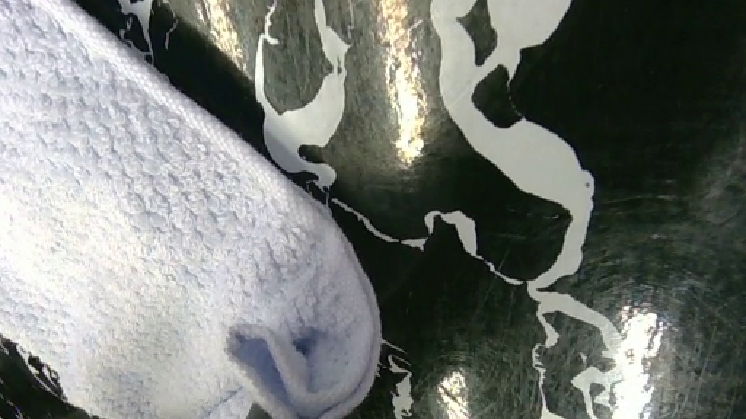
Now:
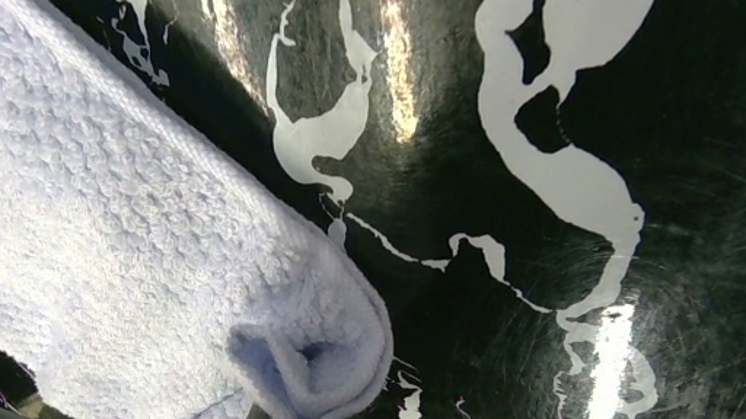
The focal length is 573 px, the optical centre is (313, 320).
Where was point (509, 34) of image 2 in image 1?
[459, 21]
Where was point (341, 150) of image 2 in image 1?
[323, 138]
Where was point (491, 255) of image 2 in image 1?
[463, 230]
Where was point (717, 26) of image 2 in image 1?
[633, 3]
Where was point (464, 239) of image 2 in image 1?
[437, 216]
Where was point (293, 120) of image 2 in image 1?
[280, 112]
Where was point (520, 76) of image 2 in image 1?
[473, 58]
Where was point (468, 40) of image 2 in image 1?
[425, 29]
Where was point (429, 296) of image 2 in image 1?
[411, 275]
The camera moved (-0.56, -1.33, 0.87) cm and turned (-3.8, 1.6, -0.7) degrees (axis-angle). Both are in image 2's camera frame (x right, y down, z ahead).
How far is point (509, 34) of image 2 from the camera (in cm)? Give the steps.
Same point in image 1: (459, 21)
Lens distortion: small
Without the rotation = (459, 21) rotated by (3.8, -1.6, 0.7) degrees = (451, -25)
Shift in y = -25 - 34 = -59 px
Pixels from centre = -25 - 320 = -345 px
Depth = (focal length * move down - pixels from centre * move ahead) / shift = (573 * (-1.33) - (-345) * 0.87) / (-59) = (-762.09 - (-300.15)) / (-59) = -461.94 / (-59) = 7.8 cm
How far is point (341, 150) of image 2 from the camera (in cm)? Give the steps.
Same point in image 1: (323, 138)
Lens distortion: small
Without the rotation = (323, 138) rotated by (3.8, -1.6, 0.7) degrees = (310, 95)
Shift in y = 95 - 150 = -55 px
Pixels from centre = 95 - 320 = -225 px
Depth = (focal length * move down - pixels from centre * move ahead) / shift = (573 * (-1.33) - (-225) * 0.87) / (-55) = (-762.09 - (-195.75)) / (-55) = -566.34 / (-55) = 10.3 cm
